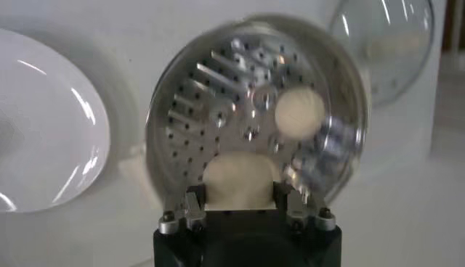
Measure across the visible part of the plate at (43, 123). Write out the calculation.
True size ≈ 27.3 cm
Edges: (55, 51), (55, 205)
Apparent size = 205 - 51 = 154 px
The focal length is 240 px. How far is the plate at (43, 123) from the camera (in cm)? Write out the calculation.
Depth = focal length × true size / apparent size = 240 × 27.3 / 154 = 42.5 cm
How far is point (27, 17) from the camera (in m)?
0.374
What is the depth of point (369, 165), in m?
0.656
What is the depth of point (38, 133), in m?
0.414
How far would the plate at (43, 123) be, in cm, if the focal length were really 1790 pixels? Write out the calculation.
Depth = focal length × true size / apparent size = 1790 × 27.3 / 154 = 317.3 cm
